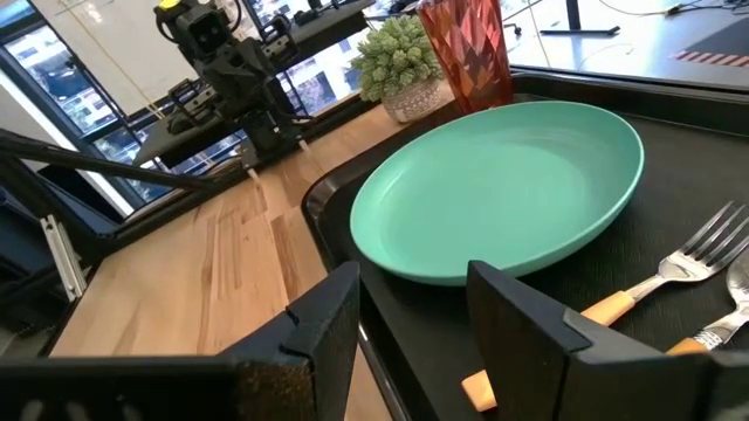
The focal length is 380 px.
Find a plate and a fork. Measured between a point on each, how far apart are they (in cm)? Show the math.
Plate: pixel (508, 186), depth ≈ 36.5 cm
Fork: pixel (691, 264), depth ≈ 23.0 cm
Difference across the image ≈ 8.8 cm
Depth difference = 36.5 - 23.0 = 13.5 cm
Distance = sqrt(difference across the image^2 + depth difference^2) = sqrt(8.8^2 + 13.5^2) = 16.1 cm
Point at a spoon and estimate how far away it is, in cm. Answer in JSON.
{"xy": [719, 331], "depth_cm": 19.2}
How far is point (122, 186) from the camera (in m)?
3.43
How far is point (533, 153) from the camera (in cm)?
38.8
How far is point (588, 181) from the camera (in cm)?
31.9
